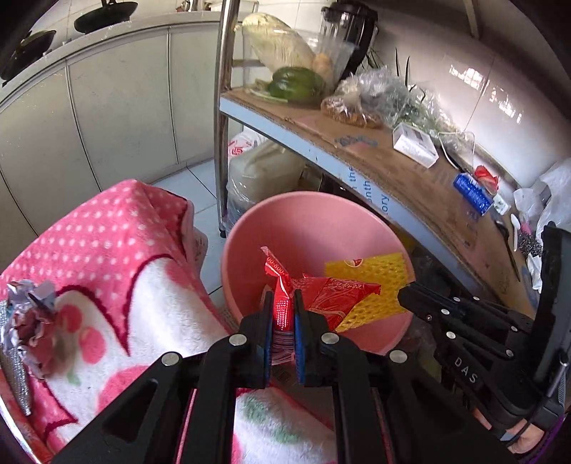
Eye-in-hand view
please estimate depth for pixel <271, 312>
10.1 cm
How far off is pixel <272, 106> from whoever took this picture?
33.8 cm
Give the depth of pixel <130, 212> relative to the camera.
17.7 cm
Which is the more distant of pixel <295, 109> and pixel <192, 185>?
pixel <192, 185>
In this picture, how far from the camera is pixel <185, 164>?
96.0 cm
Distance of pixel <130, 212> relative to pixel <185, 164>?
92.5 cm
